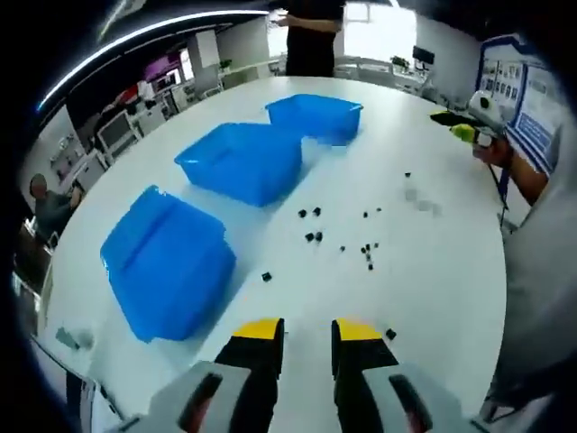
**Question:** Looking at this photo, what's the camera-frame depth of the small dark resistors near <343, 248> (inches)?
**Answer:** 7.3 in

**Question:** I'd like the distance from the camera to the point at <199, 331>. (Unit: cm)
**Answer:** 14.3 cm

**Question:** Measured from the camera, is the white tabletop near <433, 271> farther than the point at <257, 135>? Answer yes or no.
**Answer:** No

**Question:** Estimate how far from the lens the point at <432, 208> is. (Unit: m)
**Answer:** 0.208 m

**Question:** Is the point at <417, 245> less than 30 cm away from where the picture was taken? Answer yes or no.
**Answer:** Yes

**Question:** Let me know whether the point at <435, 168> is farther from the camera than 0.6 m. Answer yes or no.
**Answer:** No

